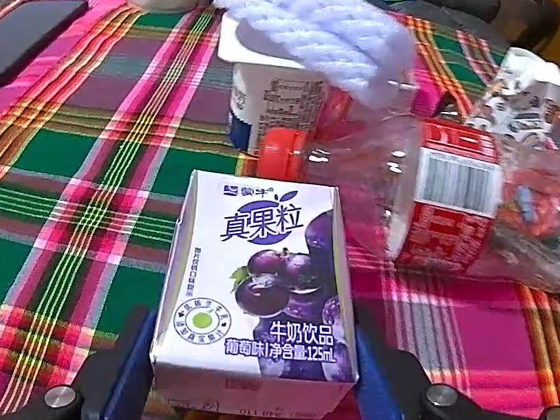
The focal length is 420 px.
distance from camera to the purple grape milk carton at x=255, y=313? Tell me briefly.

I'd estimate 10.4 cm.

The purple grape milk carton at x=255, y=313 width? Tell me briefly.

5.0 cm wide.

